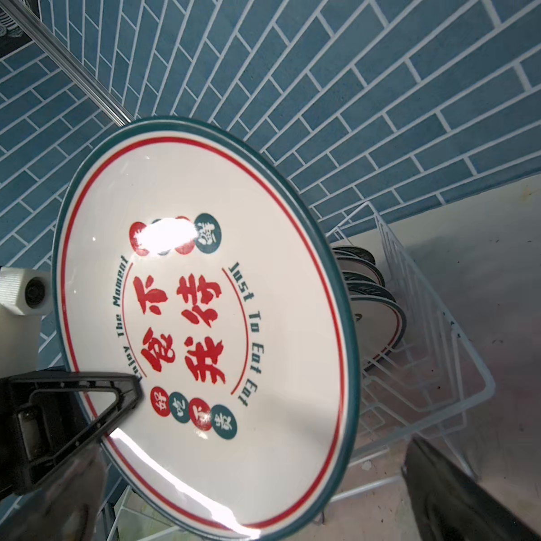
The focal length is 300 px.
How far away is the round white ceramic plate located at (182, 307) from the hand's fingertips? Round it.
about 9 cm
